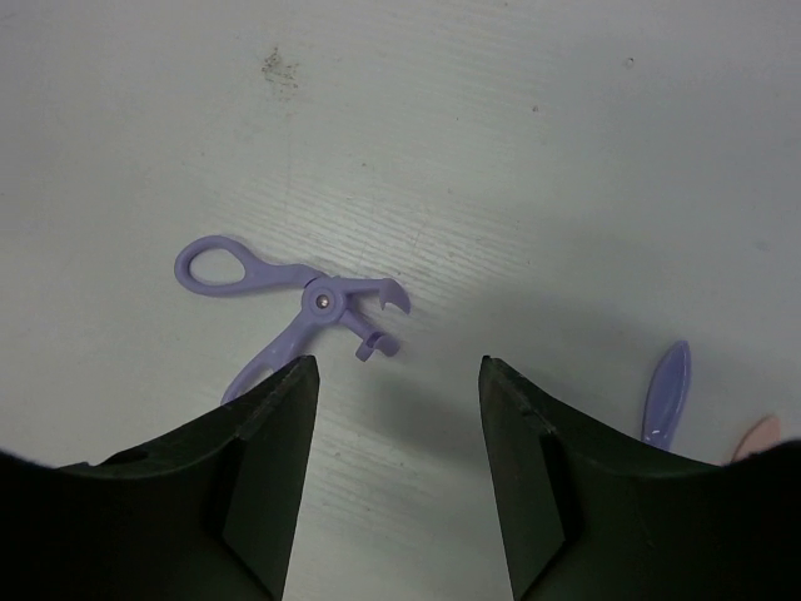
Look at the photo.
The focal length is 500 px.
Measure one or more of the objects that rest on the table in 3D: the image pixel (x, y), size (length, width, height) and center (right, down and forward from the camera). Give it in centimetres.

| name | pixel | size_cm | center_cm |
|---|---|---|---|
| purple plastic blade | [389, 291] | [2.8, 1.0, 1.6] | [-0.9, -0.4, 18.9] |

